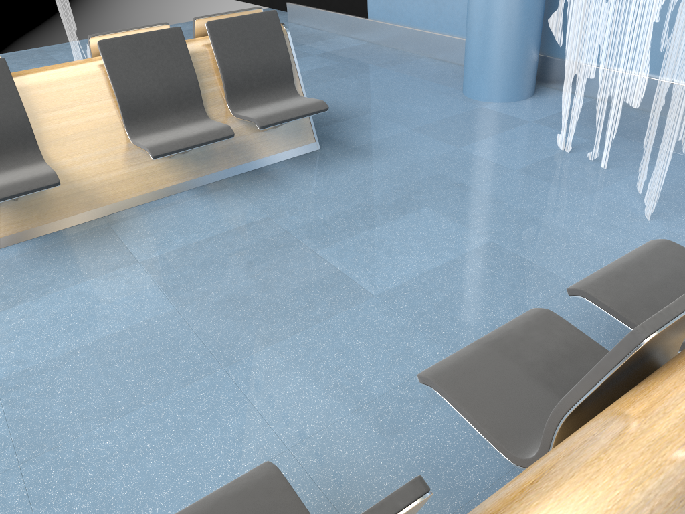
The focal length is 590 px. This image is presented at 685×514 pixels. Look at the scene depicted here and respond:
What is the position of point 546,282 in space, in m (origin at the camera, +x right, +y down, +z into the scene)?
(0.91, 0.11, 2.65)

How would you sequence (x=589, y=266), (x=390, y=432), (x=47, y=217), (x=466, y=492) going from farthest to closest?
(x=47, y=217), (x=589, y=266), (x=390, y=432), (x=466, y=492)

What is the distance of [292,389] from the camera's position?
217 cm

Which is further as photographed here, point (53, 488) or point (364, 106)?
point (364, 106)

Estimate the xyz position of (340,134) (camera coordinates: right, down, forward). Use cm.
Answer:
(-2, -90, 435)

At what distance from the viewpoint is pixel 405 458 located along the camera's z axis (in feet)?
6.18

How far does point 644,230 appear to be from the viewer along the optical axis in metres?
2.98

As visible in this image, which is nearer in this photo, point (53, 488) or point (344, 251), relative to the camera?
point (53, 488)

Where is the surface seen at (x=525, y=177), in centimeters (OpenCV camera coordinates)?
(110, -48, 358)

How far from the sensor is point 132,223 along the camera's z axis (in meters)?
3.34

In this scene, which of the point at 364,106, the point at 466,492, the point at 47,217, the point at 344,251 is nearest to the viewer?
the point at 466,492

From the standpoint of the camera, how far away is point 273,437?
1988 millimetres

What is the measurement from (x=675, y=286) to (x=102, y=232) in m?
2.77

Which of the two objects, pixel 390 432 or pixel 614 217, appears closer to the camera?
pixel 390 432

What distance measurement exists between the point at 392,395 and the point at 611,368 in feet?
3.71

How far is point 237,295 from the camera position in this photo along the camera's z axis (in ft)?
8.84

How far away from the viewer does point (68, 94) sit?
10.8ft

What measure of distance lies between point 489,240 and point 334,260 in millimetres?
785

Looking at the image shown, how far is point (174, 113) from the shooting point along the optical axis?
3.56 meters

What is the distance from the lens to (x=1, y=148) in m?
3.10

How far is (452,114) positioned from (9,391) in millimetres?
3538

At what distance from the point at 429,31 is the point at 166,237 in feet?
13.1

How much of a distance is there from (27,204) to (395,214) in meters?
2.01
